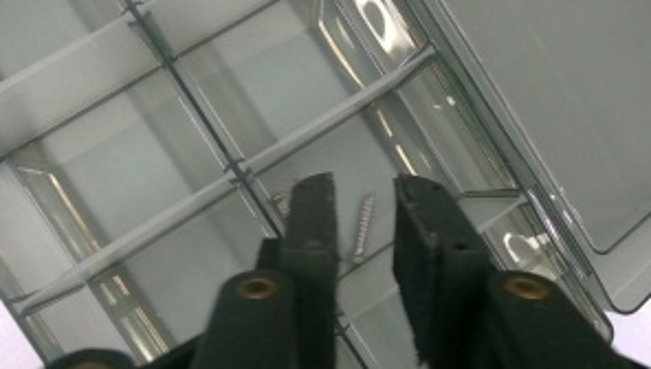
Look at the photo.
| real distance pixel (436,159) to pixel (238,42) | 0.08 m |
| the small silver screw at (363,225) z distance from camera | 0.17 m |
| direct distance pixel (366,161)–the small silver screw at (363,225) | 0.02 m |
